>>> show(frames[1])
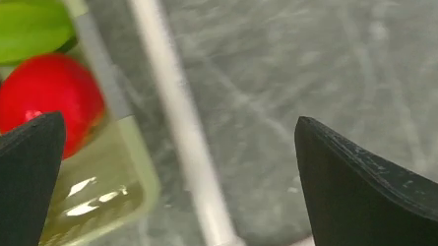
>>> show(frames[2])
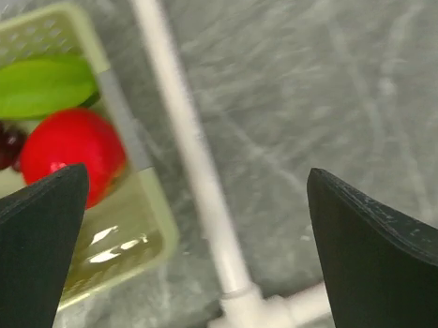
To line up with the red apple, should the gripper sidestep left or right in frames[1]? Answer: Left.
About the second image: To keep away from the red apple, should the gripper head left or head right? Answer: Right.
